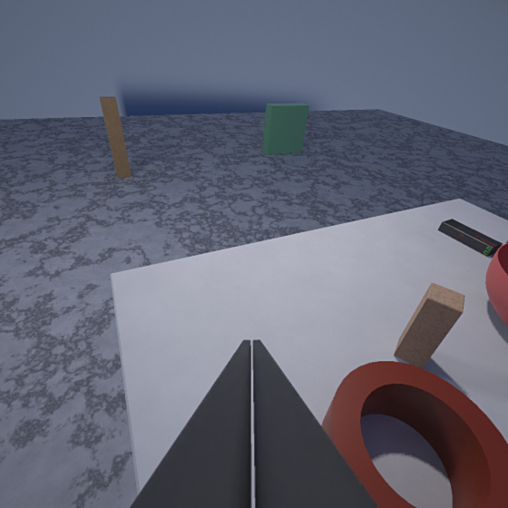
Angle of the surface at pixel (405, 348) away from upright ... 0°
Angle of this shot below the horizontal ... 37°
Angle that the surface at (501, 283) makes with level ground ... 87°
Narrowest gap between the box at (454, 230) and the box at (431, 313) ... 25.3cm
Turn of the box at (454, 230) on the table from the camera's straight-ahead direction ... 32°
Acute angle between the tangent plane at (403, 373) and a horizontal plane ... 0°
